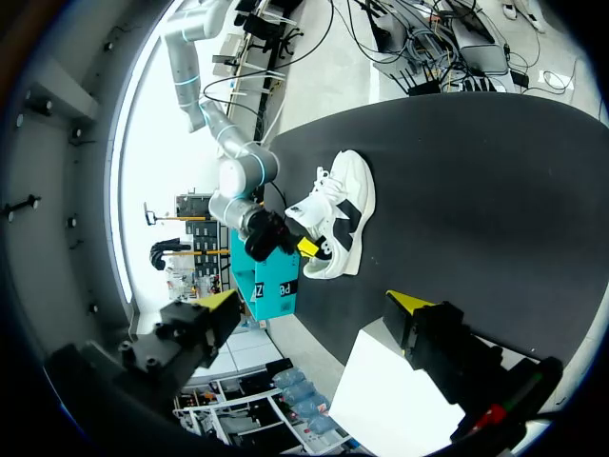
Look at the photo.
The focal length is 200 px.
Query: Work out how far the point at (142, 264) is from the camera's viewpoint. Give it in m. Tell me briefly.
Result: The depth is 2.57 metres.
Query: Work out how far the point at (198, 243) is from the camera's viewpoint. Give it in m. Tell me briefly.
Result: The depth is 2.69 metres.
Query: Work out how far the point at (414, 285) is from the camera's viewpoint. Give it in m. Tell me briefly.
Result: The depth is 0.33 metres.
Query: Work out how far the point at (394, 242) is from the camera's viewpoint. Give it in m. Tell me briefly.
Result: The depth is 0.37 metres.
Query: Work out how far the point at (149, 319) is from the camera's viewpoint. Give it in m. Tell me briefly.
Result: The depth is 2.61 metres.
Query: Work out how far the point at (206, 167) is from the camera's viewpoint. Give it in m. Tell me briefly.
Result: The depth is 2.86 metres.
